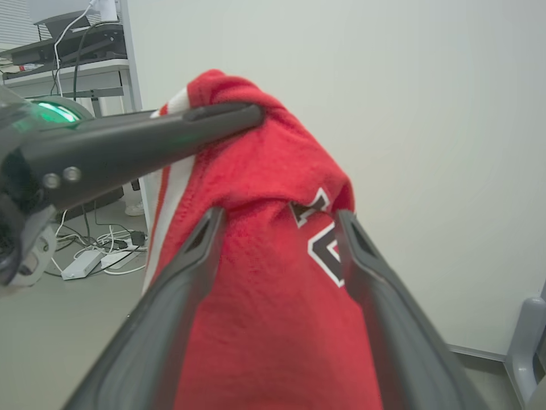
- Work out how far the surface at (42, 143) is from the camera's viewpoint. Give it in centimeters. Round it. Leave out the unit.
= 8
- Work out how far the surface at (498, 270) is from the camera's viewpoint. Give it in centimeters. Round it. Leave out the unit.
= 54
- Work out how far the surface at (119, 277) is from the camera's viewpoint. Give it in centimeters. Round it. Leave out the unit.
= 110
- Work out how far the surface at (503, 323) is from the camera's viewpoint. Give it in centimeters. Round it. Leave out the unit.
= 57
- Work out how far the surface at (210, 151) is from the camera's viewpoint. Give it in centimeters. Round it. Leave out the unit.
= 10
